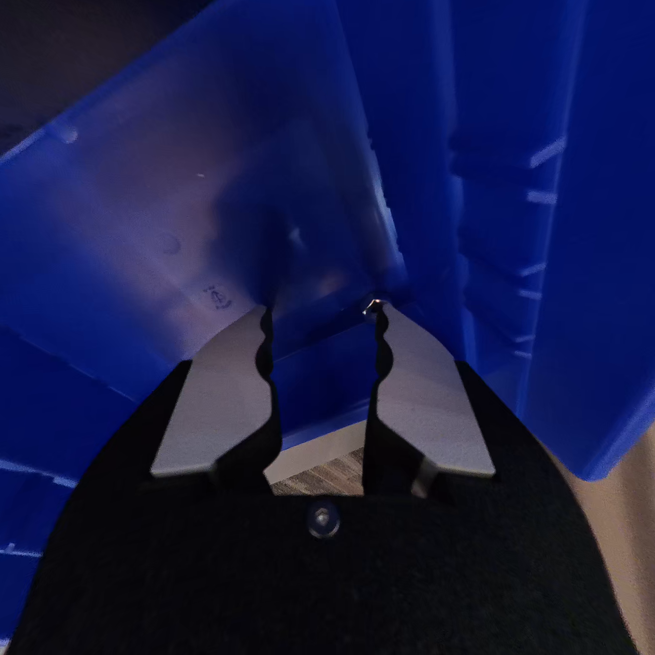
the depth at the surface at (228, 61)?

Around 84 mm

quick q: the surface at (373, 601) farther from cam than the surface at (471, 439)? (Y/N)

N

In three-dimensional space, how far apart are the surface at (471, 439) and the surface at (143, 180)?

Around 135 mm

